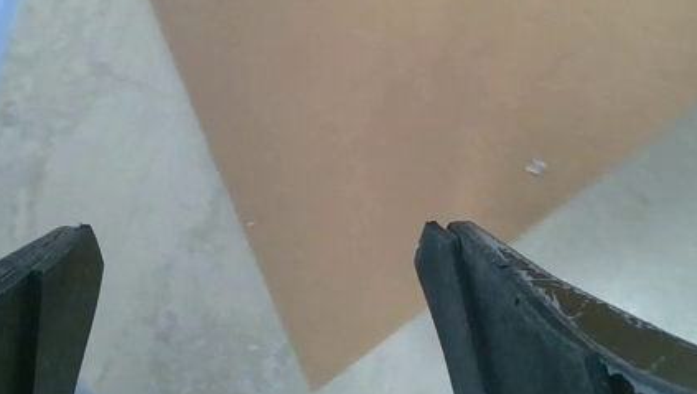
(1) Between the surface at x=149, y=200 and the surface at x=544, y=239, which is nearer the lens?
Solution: Looks like the surface at x=544, y=239.
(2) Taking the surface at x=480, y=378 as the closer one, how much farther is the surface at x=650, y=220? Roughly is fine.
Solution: It's 23 centimeters farther away.
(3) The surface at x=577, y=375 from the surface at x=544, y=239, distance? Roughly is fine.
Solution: ~30 centimeters
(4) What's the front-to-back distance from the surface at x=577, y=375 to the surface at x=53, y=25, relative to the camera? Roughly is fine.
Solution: Roughly 44 centimeters farther from the camera.
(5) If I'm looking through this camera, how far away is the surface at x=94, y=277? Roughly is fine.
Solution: The surface at x=94, y=277 sits about 15 centimeters away.
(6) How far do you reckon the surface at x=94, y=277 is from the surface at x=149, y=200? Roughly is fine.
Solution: 35 centimeters
